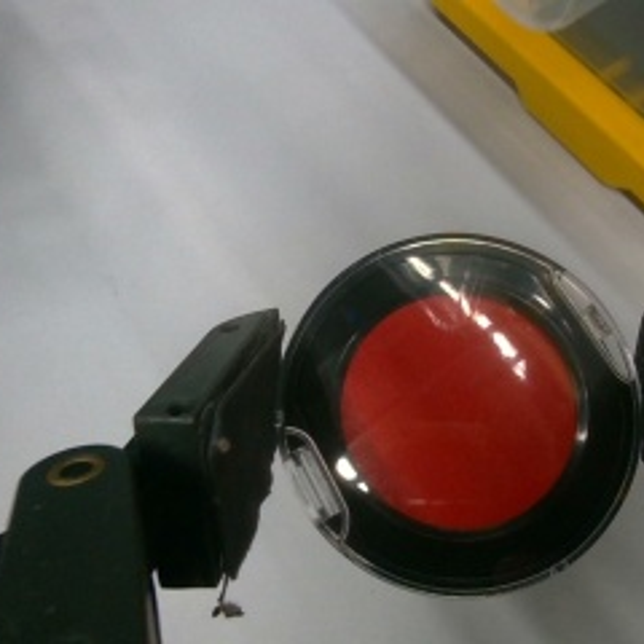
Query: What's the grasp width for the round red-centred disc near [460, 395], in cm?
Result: ~3.3cm
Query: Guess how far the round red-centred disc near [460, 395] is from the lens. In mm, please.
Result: ~83mm
